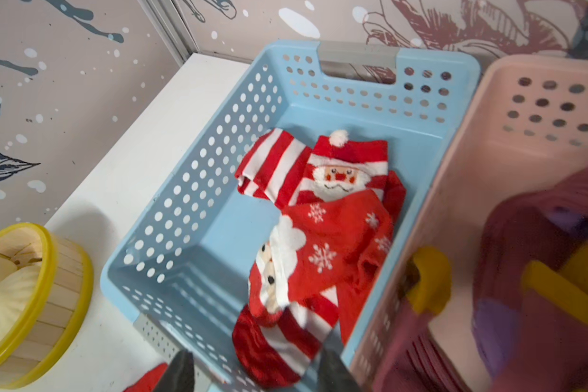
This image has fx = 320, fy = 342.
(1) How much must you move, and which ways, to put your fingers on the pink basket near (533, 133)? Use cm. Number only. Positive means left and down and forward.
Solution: (-23.1, -0.5, +19.3)
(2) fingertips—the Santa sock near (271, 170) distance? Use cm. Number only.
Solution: 25.4
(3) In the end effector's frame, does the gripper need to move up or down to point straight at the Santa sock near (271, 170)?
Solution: down
